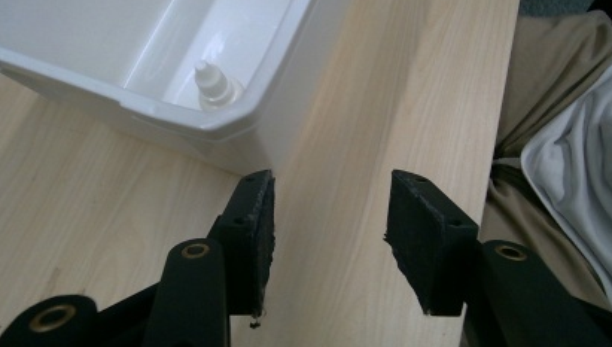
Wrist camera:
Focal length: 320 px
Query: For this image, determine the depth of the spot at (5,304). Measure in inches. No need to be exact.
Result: roughly 9 in
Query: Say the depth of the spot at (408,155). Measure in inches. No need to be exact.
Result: roughly 10 in
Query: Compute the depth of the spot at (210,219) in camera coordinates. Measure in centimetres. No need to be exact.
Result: roughly 25 cm
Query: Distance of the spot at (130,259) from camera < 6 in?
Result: no
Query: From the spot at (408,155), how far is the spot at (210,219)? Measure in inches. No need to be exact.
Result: roughly 6 in
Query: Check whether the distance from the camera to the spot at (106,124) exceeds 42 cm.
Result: no
